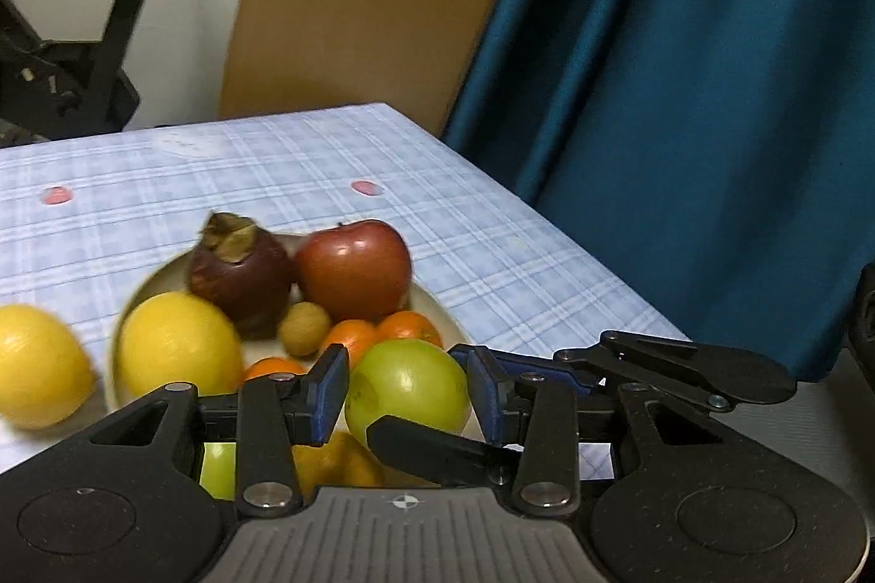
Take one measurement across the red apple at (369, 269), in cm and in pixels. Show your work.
Actual size: about 6.1 cm
Endpoints: (299, 285), (410, 261)
Size in the image = sqrt((410 - 299)^2 + (285 - 261)^2) = 114 px
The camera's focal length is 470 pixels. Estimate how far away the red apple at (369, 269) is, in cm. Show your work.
Depth = focal length * actual size / size in the image = 470 * 6.1 / 114 = 25.1 cm
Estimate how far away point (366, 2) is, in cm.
53.2
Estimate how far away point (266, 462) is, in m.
0.07
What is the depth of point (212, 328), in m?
0.18
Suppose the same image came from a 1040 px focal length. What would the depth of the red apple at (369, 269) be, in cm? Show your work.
Depth = focal length * actual size / size in the image = 1040 * 6.1 / 114 = 55.6 cm
